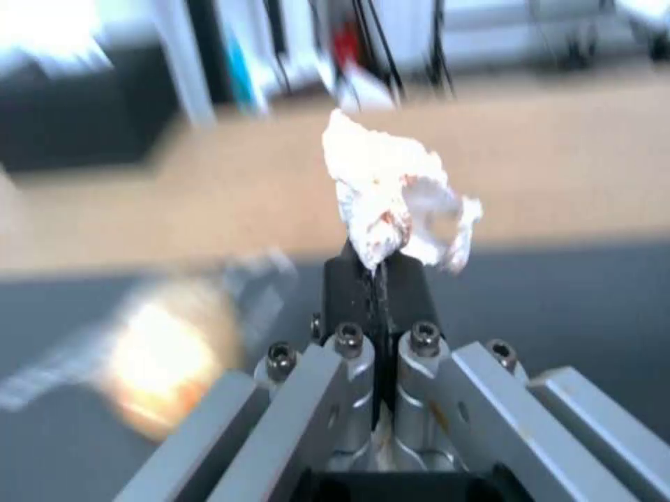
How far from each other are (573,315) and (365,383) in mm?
203

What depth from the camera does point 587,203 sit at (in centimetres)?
29.3

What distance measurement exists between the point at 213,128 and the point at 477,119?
30.9 cm

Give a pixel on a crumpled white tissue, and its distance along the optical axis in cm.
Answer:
(394,195), 12.8 cm

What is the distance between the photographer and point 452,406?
0.264ft

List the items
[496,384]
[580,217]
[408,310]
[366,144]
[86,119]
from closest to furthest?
[496,384] → [408,310] → [366,144] → [580,217] → [86,119]

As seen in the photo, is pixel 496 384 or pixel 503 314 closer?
pixel 496 384

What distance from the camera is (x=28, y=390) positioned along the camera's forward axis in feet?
0.71

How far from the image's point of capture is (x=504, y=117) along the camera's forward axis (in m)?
0.38

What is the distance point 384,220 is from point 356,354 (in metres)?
0.04

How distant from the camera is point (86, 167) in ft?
1.23

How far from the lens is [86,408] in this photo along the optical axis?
21.0cm

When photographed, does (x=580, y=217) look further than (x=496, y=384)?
Yes

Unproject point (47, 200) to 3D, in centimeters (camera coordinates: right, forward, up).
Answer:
(-29.5, 34.5, 3.8)

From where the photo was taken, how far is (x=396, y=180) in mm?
132

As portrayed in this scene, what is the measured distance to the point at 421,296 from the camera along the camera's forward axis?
11.1 cm

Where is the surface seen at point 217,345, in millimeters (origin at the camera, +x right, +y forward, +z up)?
(-73, 209, -44)

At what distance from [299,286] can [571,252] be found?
21.0cm
